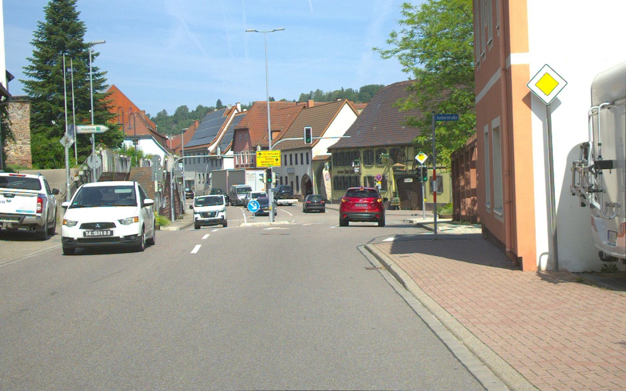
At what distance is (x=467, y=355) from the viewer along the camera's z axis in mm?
9638

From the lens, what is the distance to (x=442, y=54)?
40.9 m

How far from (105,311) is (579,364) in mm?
6081

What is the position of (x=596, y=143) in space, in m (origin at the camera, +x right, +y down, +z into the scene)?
(3.60, -0.60, 14.06)

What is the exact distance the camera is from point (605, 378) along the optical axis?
8126 mm

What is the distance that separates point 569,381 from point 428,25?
33360 millimetres

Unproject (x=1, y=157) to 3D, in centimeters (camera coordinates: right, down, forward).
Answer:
(-1444, -157, 5215)

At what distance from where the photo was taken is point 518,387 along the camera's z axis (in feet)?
26.2

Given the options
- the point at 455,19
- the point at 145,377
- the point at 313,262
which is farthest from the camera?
the point at 455,19

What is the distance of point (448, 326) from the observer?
38.1 feet

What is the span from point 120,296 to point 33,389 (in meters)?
6.37

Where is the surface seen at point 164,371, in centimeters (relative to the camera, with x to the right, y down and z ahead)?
(-116, 143, 890)

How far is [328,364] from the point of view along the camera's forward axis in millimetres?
9298

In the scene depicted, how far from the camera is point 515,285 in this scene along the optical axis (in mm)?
15107

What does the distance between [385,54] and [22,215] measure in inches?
671

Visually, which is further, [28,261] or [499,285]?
[28,261]

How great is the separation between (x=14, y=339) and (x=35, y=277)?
298 inches

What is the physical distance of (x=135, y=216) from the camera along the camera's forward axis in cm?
2483

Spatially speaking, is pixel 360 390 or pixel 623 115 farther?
pixel 623 115

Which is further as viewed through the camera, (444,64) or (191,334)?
(444,64)

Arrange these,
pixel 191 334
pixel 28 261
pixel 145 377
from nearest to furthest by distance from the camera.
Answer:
1. pixel 145 377
2. pixel 191 334
3. pixel 28 261

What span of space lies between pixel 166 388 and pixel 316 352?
1937 mm

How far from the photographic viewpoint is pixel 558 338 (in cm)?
1017
